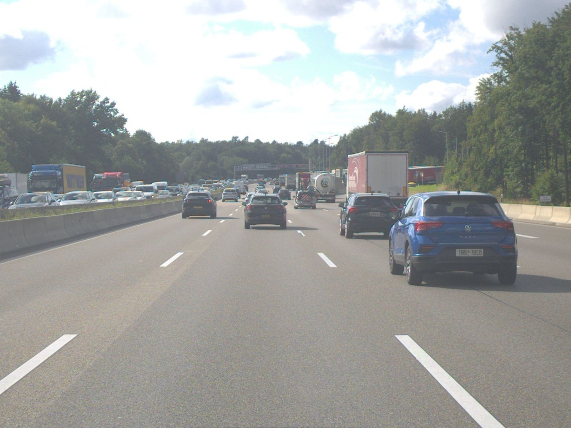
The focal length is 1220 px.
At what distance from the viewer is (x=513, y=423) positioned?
8174 millimetres

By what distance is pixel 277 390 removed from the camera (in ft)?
31.3

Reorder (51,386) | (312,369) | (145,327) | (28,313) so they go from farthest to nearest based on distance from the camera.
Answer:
(28,313) > (145,327) > (312,369) > (51,386)

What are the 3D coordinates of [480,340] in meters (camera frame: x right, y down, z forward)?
(2.00, 1.29, 12.56)

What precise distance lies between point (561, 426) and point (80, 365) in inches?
177

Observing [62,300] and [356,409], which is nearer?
[356,409]

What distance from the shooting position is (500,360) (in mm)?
11261

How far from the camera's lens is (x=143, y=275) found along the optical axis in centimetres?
2255

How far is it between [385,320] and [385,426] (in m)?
6.60

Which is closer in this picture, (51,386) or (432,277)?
(51,386)

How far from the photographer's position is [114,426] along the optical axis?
8.05 m

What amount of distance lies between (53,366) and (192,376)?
1.44 m

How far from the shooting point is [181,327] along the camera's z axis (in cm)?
1391

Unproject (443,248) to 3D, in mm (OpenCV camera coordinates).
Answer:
(2367, 518, 18297)

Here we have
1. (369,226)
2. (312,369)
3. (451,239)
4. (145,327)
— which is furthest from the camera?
(369,226)

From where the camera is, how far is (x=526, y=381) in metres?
10.1

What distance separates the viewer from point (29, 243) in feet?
104

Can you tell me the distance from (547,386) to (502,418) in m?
1.48

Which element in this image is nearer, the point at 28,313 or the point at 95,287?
the point at 28,313

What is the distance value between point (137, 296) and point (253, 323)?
405cm

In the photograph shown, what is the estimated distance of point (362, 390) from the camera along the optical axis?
9.47m

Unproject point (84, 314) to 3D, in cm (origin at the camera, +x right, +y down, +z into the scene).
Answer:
(-251, 125, 1525)

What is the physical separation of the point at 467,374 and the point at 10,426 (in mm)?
4156
